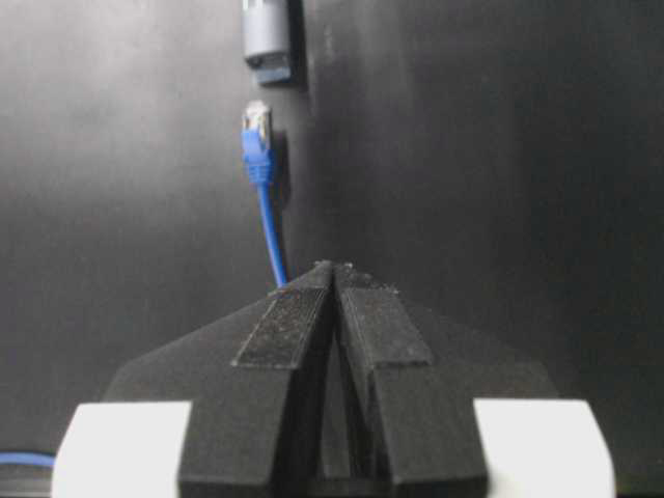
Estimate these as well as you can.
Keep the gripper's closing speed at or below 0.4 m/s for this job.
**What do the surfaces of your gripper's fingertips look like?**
The dark fingertips look scuffed and worn, with a rough, speckled texture near the ends.

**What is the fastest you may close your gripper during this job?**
You may close the gripper at up to 0.4 m/s.

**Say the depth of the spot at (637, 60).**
296 millimetres

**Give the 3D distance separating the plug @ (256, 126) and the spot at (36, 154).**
111 millimetres

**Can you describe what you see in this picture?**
Your two black gripper fingers point toward a blue cable with a clear-tipped connector on a dark surface, with a grey object just beyond it.

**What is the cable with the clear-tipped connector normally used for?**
Wired network connections

